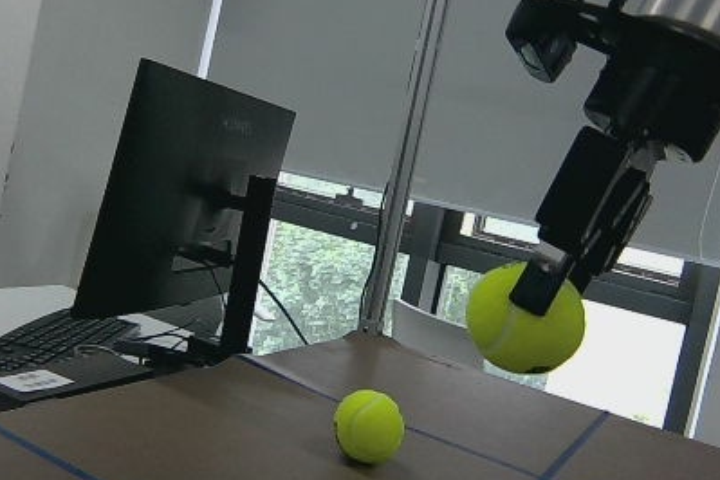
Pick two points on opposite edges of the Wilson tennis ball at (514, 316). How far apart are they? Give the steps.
True size ≈ 6.6 cm
Edges: (470, 298), (580, 344)
Apparent size = √((580 - 470)² + (344 - 298)²) = 119 px
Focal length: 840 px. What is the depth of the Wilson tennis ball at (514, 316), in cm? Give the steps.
Distance from the camera = focal length · true size / apparent size = 840 · 6.6 / 119 = 46.6 cm
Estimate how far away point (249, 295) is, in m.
1.17
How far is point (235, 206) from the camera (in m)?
1.23
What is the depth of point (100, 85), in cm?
235.7
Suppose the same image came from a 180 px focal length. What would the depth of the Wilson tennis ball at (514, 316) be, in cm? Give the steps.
Distance from the camera = focal length · true size / apparent size = 180 · 6.6 / 119 = 10.0 cm
